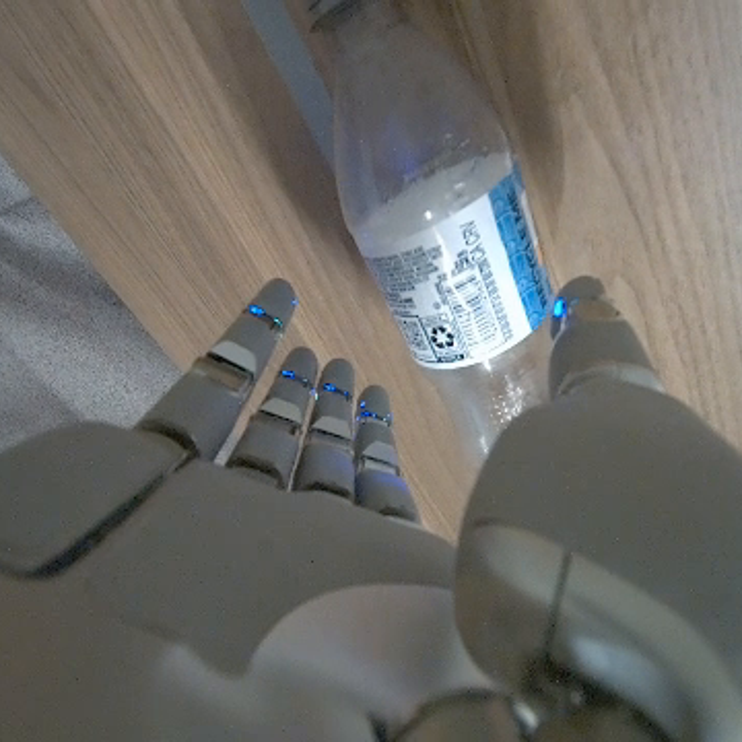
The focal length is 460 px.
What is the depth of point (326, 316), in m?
0.287
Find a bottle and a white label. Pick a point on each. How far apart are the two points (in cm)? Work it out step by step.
Bottle: at (429, 184), depth ≈ 14.4 cm
White label: at (460, 275), depth ≈ 15.4 cm
Difference in the image plane ≈ 2.6 cm
Depth difference = 15.4 − 14.4 = 1.0 cm
Distance = √(difference in the image plane² + depth difference²) = √(2.6² + 1.0²) = 2.8 cm
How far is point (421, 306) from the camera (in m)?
0.164
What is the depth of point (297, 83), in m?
0.201
